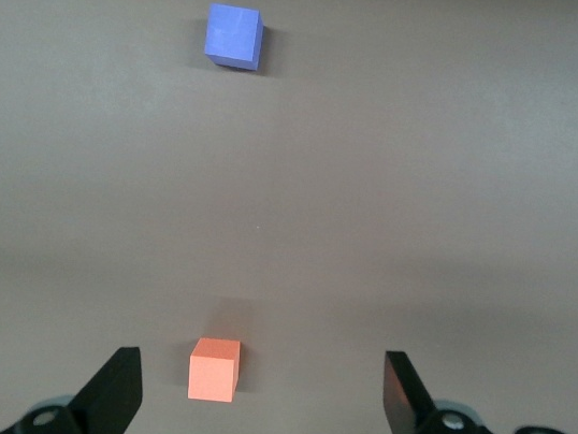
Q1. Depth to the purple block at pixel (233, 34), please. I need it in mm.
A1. 501

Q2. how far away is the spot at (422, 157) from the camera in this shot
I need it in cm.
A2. 57.7

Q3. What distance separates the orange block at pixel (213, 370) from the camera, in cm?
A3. 57.3

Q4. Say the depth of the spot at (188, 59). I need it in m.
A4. 0.562

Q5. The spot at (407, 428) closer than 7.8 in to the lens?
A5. Yes.

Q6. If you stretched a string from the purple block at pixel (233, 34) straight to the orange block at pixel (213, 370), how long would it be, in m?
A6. 0.439

